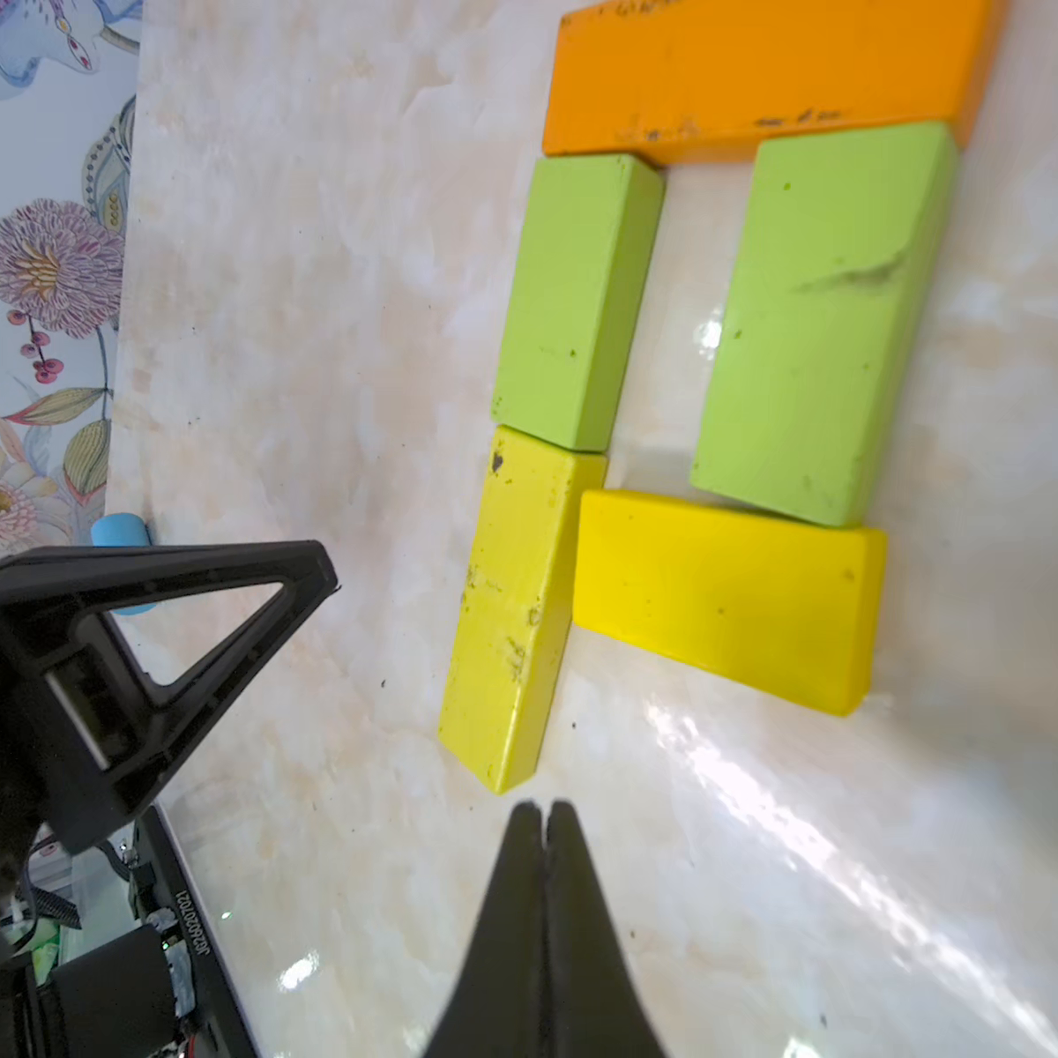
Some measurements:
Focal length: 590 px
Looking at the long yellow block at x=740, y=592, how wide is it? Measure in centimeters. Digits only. 3.0
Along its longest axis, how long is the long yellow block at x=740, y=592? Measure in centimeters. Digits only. 6.2
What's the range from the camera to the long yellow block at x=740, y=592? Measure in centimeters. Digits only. 11.3
